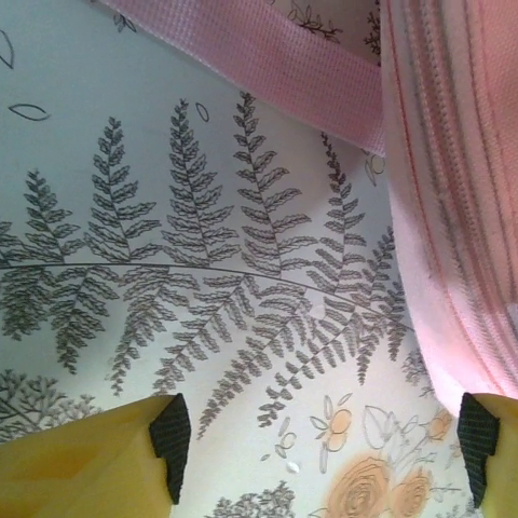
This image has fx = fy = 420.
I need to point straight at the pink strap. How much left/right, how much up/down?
1 centimeter left and 7 centimeters up, roughly.
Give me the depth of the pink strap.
The pink strap sits about 13 centimeters away.
